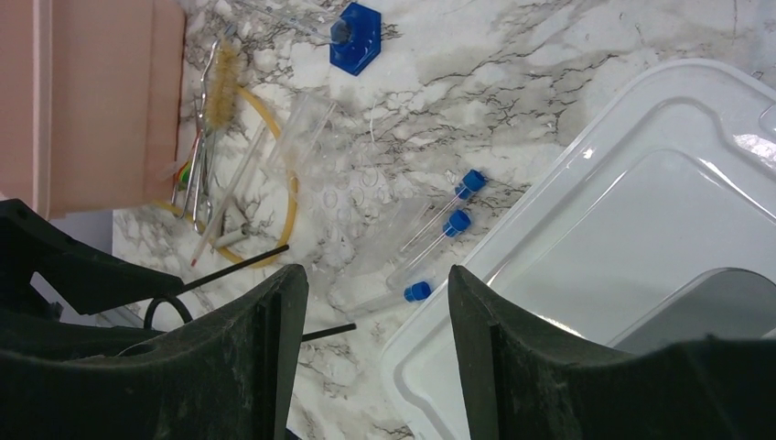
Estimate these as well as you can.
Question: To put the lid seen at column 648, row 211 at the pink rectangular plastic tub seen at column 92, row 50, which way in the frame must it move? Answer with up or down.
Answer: Up.

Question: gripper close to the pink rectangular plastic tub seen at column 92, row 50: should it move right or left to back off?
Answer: Right.

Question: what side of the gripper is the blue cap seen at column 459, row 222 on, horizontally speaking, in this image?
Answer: Right.

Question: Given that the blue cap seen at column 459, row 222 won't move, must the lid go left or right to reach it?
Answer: Left.

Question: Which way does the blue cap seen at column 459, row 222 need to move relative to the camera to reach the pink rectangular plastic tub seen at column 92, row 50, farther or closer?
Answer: Farther.

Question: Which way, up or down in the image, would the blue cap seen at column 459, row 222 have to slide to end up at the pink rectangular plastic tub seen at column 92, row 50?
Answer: Up.

